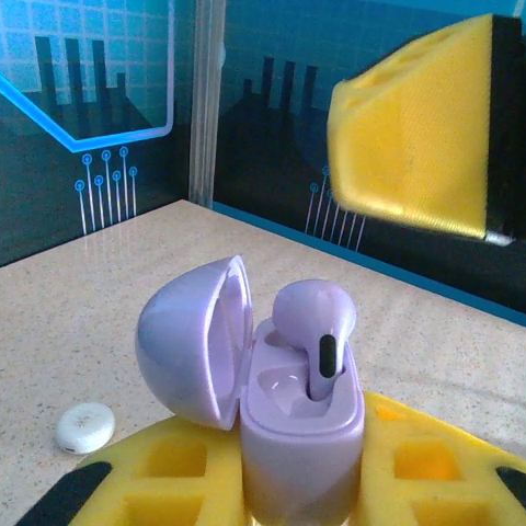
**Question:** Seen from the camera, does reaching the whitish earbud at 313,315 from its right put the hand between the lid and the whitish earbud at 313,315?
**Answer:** No

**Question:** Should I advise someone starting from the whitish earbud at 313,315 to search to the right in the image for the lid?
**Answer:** No

